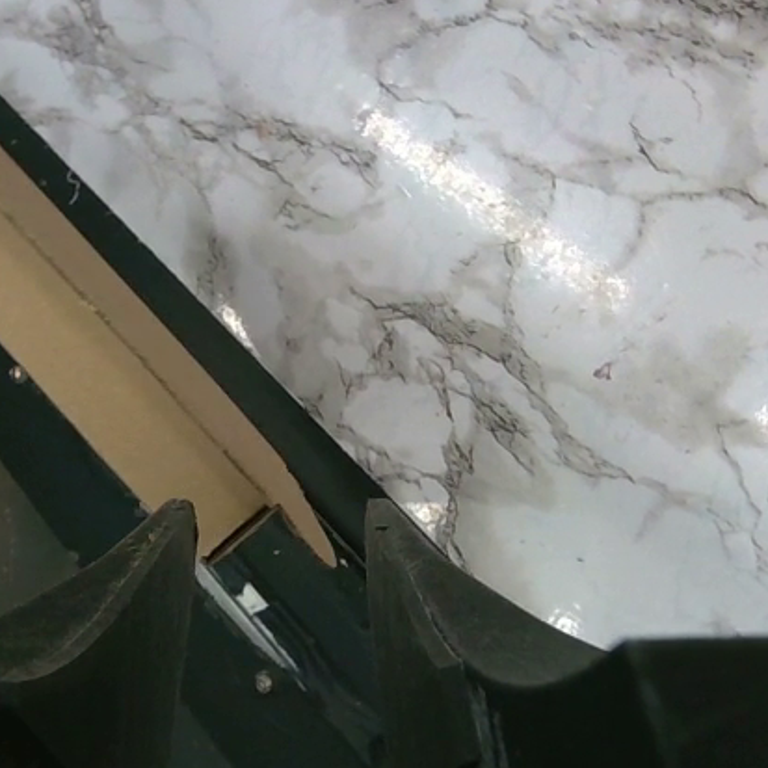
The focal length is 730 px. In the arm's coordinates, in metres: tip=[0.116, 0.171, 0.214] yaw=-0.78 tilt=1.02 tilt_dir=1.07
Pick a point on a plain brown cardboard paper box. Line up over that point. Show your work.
Plain brown cardboard paper box: at (131, 389)
Going straight down, the gripper lands at: (479, 493)
Offset right in the image ≈ -0.044 m
Offset up in the image ≈ 0.029 m
Image right, in the arm's axes = (cos(yaw), sin(yaw)) = (cos(-0.78), sin(-0.78)) = (0.711, -0.703)
Image up, in the arm's axes = (-sin(yaw), cos(yaw)) = (0.703, 0.711)
Move = offset right × image right + offset up × image up = -0.044 × (0.711, -0.703) + 0.029 × (0.703, 0.711) = (-0.011, 0.052) m
Target = tip + move = (0.116, 0.171) + (-0.011, 0.052) = (0.105, 0.223) m
Length of the move = √((-0.011)² + 0.052²) = 0.053 m
Lined up before the move (within 0.02 m)? 0.053 ≥ 0.02, so no
